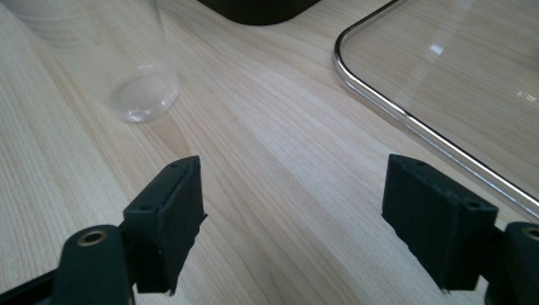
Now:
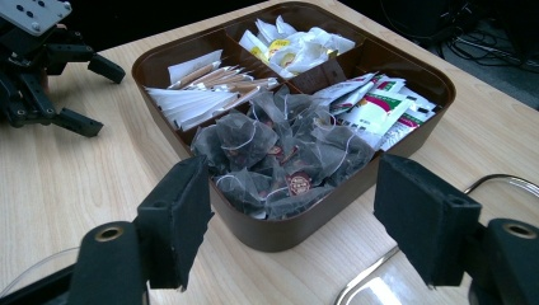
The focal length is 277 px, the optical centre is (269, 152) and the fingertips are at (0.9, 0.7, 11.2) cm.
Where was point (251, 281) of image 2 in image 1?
[250, 46]
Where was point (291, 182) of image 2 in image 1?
out of view
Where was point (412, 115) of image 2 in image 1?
out of view
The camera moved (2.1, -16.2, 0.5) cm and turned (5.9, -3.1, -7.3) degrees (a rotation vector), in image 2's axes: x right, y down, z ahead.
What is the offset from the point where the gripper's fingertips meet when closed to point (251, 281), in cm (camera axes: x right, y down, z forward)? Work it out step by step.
Match in image 1: (250, 46)
Lens distortion: small
Corrected for the turn = (250, 46) rotated by (-5.9, 3.1, 7.3) degrees = (277, 77)
Shift in y = 77 − 281 = -204 px
Pixels from centre = 77 − 152 = -75 px
Depth = (focal length × move down − pixels from centre × move ahead) / shift = (277 × (-16.2) − (-75) × 0.5) / (-204) = (-4487.4 − (-37.5)) / (-204) = -4449.9 / (-204) = 21.8 cm
Right of the camera = (x − centre x) × depth / focal length = (251 − 269) × 21.8 / 277 = -1.4 cm
Down from the camera = (y − centre y) × depth / focal length = (281 − 152) × 21.8 / 277 = 10.2 cm
From the fingertips = (right, down, depth) − fingertips = (-1.4, 10.2, 21.8) − (0.9, 0.7, 11.2) = (-2.3, 9.5, 10.6) cm
Between the fingers? no
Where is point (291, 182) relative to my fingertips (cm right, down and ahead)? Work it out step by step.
Match in image 1: out of view, so can't triangulate
Depth ≈ 21.2 cm
Right of the camera = (x − centre x) × depth / focal length = (291 − 269) × 21.2 / 277 = 1.7 cm
Down from the camera = (y − centre y) × depth / focal length = (182 − 152) × 21.2 / 277 = 2.3 cm
From the fingertips = (right, down, depth) − fingertips = (1.7, 2.3, 21.2) − (0.9, 0.7, 11.2) = (0.8, 1.6, 10.0) cm
Between the fingers? no
